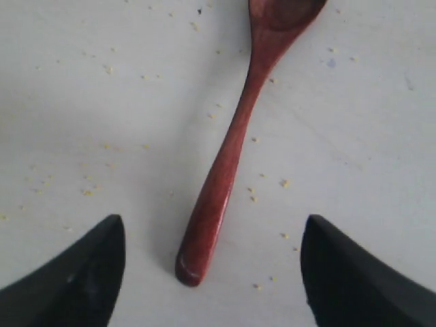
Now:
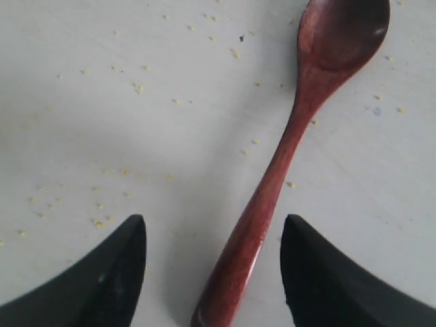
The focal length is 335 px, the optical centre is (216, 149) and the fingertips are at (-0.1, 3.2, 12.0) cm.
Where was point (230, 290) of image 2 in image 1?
[204, 235]
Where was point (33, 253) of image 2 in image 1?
[34, 224]
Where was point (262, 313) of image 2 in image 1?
[235, 252]
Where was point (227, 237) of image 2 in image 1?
[198, 192]
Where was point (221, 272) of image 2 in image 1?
[195, 221]
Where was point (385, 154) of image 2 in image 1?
[341, 101]
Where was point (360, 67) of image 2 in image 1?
[309, 23]
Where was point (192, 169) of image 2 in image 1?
[164, 137]
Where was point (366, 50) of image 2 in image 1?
[315, 6]
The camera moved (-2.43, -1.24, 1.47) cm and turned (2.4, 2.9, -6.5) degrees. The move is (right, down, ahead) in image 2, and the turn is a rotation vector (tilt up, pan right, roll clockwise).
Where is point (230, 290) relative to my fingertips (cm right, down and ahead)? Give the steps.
Same point in image 1: (204, 235)
Lens distortion: small
Without the rotation = (204, 235) rotated by (-2.4, -2.9, 6.5) degrees = (176, 248)
Parallax in x = 176 - 230 = -54 px
Pixels from centre = 176 - 216 = -40 px
Depth = (focal length * move right - pixels from centre * move ahead) / parallax = (335 * (-2.43) - (-40) * 1.47) / (-54) = (-814.05 - (-58.8)) / (-54) = -755.25 / (-54) = 14.0 cm
Right of the camera = (x - centre x) * depth / focal length = (230 - 216) * 14.0 / 335 = 0.6 cm
Down from the camera = (y - centre y) * depth / focal length = (290 - 149) * 14.0 / 335 = 5.9 cm
From the fingertips = (right, down, depth) - fingertips = (0.6, 5.9, 14.0) - (-0.1, 3.2, 12.0) = (0.7, 2.7, 2.0) cm
Between the fingers? no
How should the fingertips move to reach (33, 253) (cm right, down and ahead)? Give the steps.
Same point in image 1: (34, 224)
Lens distortion: small
Without the rotation = (34, 224) rotated by (-2.4, -2.9, 6.5) degrees = (1, 218)
Parallax in y = 218 - 253 = -35 px
Pixels from centre = 218 - 149 = 69 px
Depth = (focal length * move down - pixels from centre * move ahead) / parallax = (335 * (-1.24) - 69 * 1.47) / (-35) = (-415.4 - 101.43) / (-35) = -516.83 / (-35) = 14.8 cm
Right of the camera = (x - centre x) * depth / focal length = (33 - 216) * 14.8 / 335 = -8.1 cm
Down from the camera = (y - centre y) * depth / focal length = (253 - 149) * 14.8 / 335 = 4.6 cm
From the fingertips = (right, down, depth) - fingertips = (-8.1, 4.6, 14.8) - (-0.1, 3.2, 12.0) = (-8.0, 1.4, 2.8) cm
Between the fingers? no
